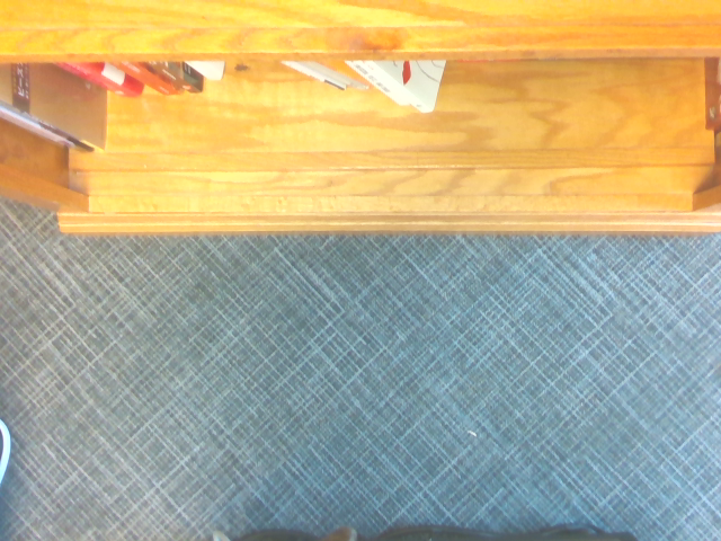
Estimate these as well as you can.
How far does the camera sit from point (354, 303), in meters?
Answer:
1.14 m
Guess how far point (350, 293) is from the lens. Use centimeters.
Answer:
114 cm
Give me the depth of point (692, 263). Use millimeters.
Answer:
1129 mm
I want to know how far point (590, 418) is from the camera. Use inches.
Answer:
44 in
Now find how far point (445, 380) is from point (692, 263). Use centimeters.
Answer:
45 cm
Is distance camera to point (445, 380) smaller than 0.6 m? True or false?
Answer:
false
